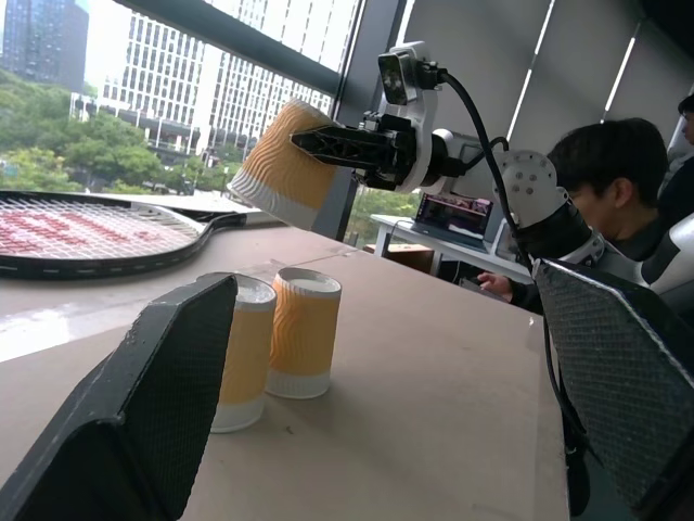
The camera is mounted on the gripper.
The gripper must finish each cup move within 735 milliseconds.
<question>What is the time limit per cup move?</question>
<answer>735 milliseconds</answer>
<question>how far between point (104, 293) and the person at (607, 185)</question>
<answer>around 94.0 centimetres</answer>
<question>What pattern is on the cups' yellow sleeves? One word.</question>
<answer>Wavy</answer>
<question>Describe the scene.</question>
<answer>A robot arm holds a yellow and white paper cup at an angle above a table where two similar cups stand upside down. A racket lies on the left of the table by a large window overlooking trees and tall buildings. A dark-haired person is on the right, near another table with a laptop.</answer>
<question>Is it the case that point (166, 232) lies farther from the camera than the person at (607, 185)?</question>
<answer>no</answer>
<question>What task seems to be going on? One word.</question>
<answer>Stacking</answer>
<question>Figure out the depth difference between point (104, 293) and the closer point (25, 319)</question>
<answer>around 7.7 centimetres</answer>
